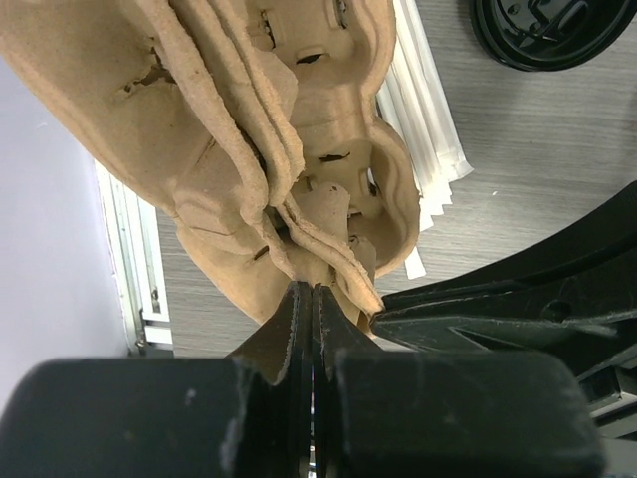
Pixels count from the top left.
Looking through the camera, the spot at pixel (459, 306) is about 166 mm away.
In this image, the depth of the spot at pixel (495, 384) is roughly 33 mm.
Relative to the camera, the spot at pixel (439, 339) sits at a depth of 178 mm.
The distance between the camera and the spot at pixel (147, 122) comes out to 149 mm.
